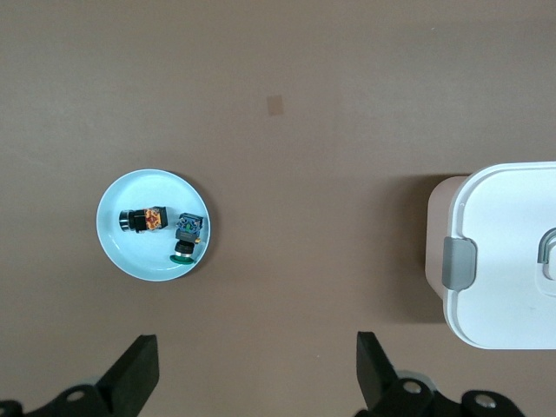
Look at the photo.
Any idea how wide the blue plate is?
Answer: 18.4 cm
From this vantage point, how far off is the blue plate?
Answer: 57.0 cm
